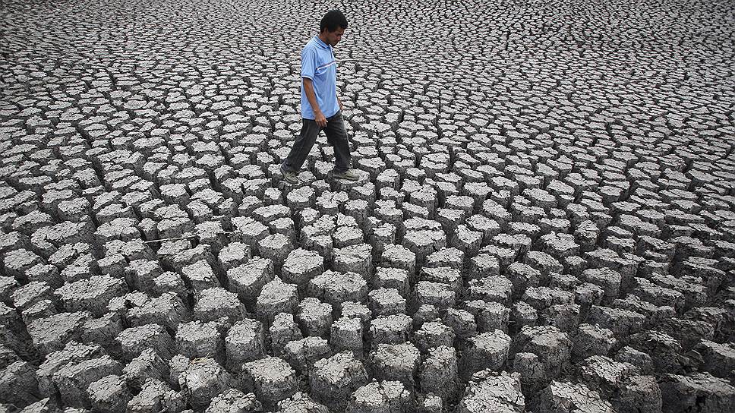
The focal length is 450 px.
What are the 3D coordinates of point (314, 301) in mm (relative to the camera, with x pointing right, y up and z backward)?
(-248, -448, -2107)

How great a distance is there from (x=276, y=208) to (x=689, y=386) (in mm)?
2200

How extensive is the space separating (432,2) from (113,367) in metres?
9.76

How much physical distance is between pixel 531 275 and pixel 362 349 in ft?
3.19

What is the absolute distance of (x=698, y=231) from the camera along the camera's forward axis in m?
2.70

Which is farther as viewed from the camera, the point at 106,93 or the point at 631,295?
the point at 106,93

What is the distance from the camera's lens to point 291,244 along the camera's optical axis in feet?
8.22

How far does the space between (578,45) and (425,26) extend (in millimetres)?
2614

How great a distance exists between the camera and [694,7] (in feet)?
30.0

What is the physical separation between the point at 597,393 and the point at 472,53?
5.66 meters

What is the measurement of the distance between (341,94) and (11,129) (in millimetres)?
2890

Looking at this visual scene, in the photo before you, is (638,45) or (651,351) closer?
(651,351)

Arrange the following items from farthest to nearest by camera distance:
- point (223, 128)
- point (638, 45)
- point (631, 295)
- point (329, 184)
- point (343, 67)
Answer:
point (638, 45) > point (343, 67) > point (223, 128) > point (329, 184) > point (631, 295)

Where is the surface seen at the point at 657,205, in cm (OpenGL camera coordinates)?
(189, 1, -293)

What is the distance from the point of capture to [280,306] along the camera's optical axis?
6.82ft

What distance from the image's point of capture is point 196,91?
464cm

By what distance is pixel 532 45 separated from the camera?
6969 mm

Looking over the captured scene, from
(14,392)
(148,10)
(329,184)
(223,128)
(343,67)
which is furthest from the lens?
(148,10)

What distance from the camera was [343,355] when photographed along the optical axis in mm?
1863

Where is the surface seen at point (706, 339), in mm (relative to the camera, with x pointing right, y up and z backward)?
(1544, -607, -2041)

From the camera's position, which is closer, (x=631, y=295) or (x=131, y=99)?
(x=631, y=295)

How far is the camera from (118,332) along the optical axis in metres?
1.98

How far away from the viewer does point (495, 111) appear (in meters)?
4.42
